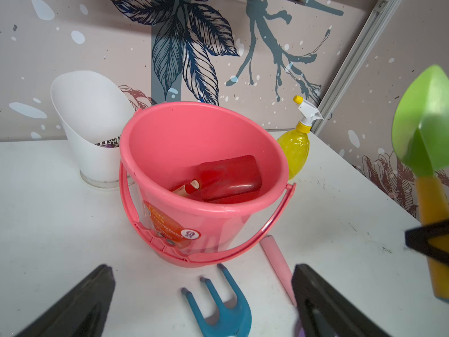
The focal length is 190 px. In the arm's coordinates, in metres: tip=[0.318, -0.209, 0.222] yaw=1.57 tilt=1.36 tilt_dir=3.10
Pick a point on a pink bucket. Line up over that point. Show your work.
Pink bucket: pixel (174, 136)
Where the gripper would land: below the picture
Error right in the picture ≈ -0.036 m
Error up in the picture ≈ 0.235 m
Picture right, in the arm's axes = (cos(yaw), sin(yaw)) = (cos(1.57), sin(1.57)) = (0.001, 1.000)
Picture up, in the arm's axes = (-sin(yaw), cos(yaw)) = (-1.000, 0.001)
Move = error right × picture right + error up × picture up = -0.036 × (0.001, 1.000) + 0.235 × (-1.000, 0.001) = (-0.235, -0.036) m
New position = tip + move = (0.318, -0.209) + (-0.235, -0.036) = (0.083, -0.245) m
Distance to move = √((-0.235)² + (-0.036)²) = 0.238 m
Lined up already (within 0.02 m)? 0.238 ≥ 0.02, so no
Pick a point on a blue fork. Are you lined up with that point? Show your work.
Blue fork: pixel (234, 323)
Where the gripper would land: below the picture
Error right in the picture ≈ 0.076 m
Error up in the picture ≈ 0.026 m
Picture right, in the arm's axes = (cos(yaw), sin(yaw)) = (cos(1.57), sin(1.57)) = (0.001, 1.000)
Picture up, in the arm's axes = (-sin(yaw), cos(yaw)) = (-1.000, 0.001)
Move = error right × picture right + error up × picture up = 0.076 × (0.001, 1.000) + 0.026 × (-1.000, 0.001) = (-0.026, 0.076) m
New position = tip + move = (0.318, -0.209) + (-0.026, 0.076) = (0.292, -0.133) m
Distance to move = √((-0.026)² + 0.076²) = 0.080 m
Lined up (within 0.02 m)? 0.080 ≥ 0.02, so no
